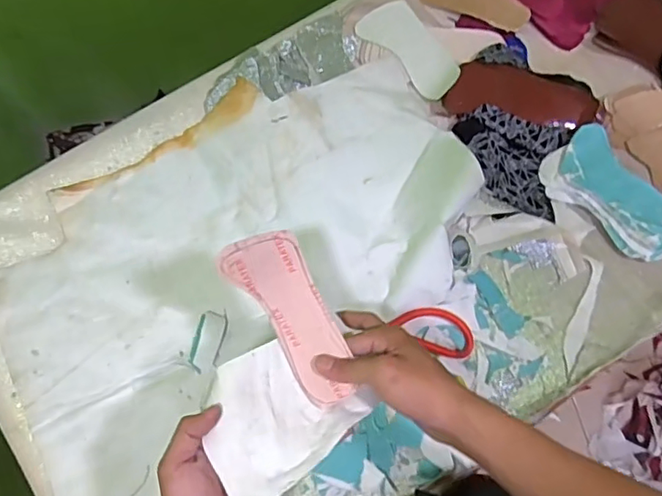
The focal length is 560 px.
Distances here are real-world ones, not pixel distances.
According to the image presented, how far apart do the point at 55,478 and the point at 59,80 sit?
4.179 ft

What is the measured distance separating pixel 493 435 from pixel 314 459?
0.138 m

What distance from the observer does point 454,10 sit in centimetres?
78.9

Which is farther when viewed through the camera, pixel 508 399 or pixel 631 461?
pixel 631 461

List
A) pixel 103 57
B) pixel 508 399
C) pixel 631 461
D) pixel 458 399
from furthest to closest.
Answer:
pixel 103 57, pixel 631 461, pixel 508 399, pixel 458 399

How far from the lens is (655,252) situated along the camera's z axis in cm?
67.4

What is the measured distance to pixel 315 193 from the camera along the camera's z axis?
68.9 cm

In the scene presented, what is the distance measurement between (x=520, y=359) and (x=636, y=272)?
0.193 m

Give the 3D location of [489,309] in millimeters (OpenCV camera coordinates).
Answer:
(191, 74, 671)

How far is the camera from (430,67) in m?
0.729

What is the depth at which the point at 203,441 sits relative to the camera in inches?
17.07

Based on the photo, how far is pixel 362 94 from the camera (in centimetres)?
73.9

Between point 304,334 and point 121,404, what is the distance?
28.3 cm

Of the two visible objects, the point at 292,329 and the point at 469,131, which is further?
the point at 469,131

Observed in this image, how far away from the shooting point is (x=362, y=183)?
69.9 cm

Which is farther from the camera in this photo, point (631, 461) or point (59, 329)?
point (631, 461)

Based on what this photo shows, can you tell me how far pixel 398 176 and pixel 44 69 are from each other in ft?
4.122

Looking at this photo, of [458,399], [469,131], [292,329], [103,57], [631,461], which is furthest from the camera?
[103,57]

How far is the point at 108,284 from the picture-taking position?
673 millimetres

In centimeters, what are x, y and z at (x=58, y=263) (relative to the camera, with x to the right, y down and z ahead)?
(-32.9, 1.9, 67.2)

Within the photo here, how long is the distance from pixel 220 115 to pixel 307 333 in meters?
0.368

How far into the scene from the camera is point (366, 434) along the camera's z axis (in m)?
0.621

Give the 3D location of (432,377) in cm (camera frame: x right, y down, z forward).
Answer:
(8.1, 10.3, 44.2)
